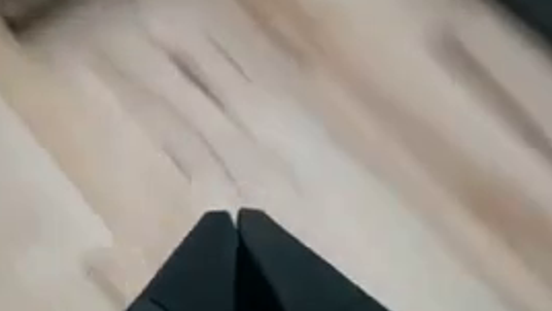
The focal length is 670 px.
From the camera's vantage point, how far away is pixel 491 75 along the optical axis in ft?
1.153

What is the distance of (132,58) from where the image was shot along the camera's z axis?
1.099ft

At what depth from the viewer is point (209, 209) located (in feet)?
1.028

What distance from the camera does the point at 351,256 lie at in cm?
31.3

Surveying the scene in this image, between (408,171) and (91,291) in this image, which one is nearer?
(91,291)

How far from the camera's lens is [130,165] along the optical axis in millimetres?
316

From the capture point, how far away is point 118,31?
1.113ft

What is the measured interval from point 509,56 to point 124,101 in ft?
0.638

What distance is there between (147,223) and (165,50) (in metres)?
0.091

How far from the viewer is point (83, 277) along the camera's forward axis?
29.6 centimetres

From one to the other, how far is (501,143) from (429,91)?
4.1 centimetres

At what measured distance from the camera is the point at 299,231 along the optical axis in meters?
0.314

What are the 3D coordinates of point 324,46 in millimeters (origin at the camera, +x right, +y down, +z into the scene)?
(23, -56, 348)

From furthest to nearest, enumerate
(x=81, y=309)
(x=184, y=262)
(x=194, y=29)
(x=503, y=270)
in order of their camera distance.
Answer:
(x=194, y=29) > (x=503, y=270) > (x=81, y=309) > (x=184, y=262)

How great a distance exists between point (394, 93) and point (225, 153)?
0.293 ft

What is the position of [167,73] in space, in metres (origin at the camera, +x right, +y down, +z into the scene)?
(-0.055, -0.042, 0.334)

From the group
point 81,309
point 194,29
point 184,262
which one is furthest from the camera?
point 194,29

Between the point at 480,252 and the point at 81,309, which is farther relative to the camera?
the point at 480,252

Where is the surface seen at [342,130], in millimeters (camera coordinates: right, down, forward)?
(31, -12, 333)

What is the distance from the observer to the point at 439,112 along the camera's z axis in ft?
1.121

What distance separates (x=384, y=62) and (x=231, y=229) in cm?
26.5

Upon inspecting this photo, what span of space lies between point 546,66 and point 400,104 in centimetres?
7.7
